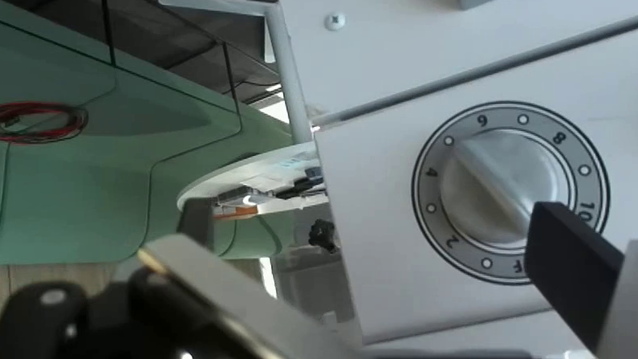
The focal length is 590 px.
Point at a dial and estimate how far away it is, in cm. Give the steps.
Position in the image: (506, 157)
Edge pixels: (430, 242), (582, 134)
Size in the image = √((582 − 430)² + (242 − 134)²) = 186 px
Real size ≈ 5.9 cm
Depth = focal length × real size / size in the image = 590 × 5.9 / 186 = 18.7 cm
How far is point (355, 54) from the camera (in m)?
0.220
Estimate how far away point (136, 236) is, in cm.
249.1
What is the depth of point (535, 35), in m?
0.197
